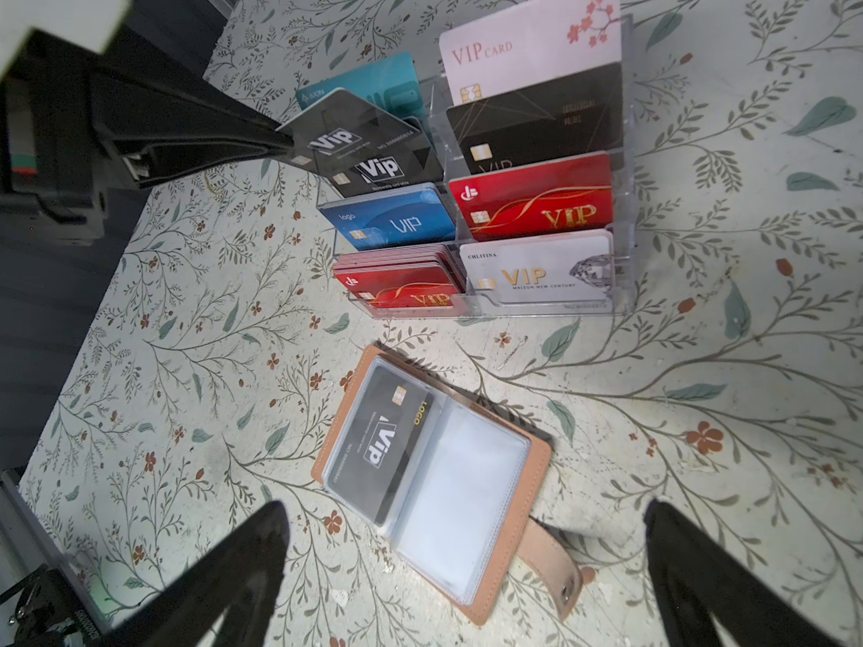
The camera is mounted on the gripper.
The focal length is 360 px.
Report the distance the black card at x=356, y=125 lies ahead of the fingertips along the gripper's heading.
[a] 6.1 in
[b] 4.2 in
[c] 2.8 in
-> [a] 6.1 in
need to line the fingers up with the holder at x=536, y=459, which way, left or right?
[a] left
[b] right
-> [b] right
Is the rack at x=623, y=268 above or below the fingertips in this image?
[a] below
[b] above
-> [b] above
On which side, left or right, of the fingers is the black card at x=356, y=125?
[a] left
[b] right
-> [a] left
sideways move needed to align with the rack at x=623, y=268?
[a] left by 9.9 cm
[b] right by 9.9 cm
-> [b] right by 9.9 cm
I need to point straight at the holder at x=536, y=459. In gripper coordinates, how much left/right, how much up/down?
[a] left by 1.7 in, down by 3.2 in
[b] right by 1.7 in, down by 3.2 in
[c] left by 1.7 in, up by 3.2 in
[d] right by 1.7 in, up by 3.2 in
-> [b] right by 1.7 in, down by 3.2 in
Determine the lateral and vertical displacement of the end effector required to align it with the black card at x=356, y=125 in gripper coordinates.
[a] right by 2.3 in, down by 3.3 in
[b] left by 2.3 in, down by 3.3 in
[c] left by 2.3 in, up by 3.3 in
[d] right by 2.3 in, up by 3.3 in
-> [c] left by 2.3 in, up by 3.3 in
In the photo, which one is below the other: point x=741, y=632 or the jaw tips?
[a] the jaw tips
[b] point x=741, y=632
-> [b] point x=741, y=632
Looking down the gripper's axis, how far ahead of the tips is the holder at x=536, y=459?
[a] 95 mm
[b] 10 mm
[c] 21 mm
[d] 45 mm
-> [a] 95 mm
